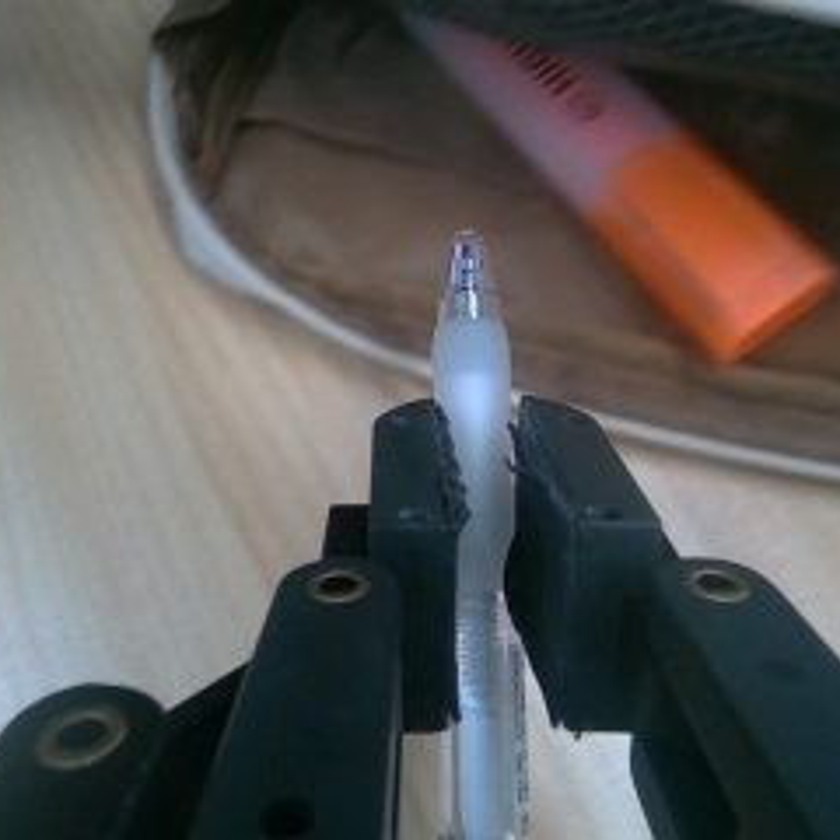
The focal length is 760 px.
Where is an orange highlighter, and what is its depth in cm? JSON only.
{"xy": [715, 253], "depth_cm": 13.4}
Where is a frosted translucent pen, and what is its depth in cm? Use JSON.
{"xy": [498, 743], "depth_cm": 8.4}
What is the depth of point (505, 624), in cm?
8.9
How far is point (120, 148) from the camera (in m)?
0.185
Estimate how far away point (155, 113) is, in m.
0.160
